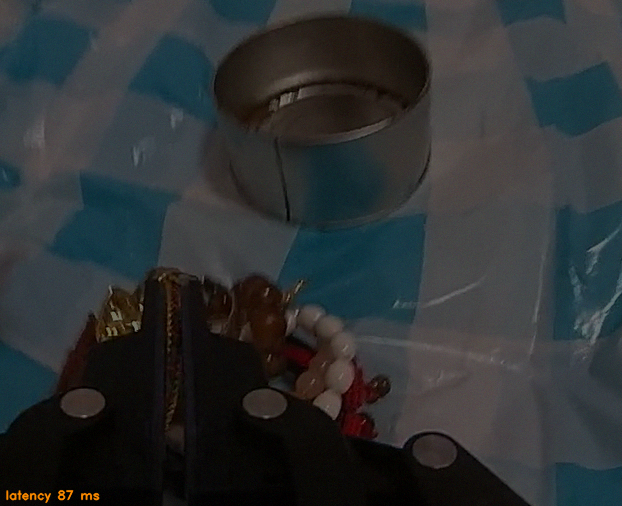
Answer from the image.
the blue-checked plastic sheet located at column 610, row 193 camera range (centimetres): 20.0
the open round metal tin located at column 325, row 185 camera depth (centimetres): 21.2
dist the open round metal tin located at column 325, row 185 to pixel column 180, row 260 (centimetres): 6.7
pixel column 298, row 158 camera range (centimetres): 20.2
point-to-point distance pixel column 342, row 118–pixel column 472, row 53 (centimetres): 10.9
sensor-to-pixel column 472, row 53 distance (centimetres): 30.4
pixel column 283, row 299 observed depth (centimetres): 17.6
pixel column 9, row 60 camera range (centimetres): 27.9
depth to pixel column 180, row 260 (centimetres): 21.7
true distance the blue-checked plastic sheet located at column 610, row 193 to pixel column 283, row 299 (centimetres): 14.2
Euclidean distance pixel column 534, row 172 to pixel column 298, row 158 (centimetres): 10.5
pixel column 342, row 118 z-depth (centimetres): 26.2
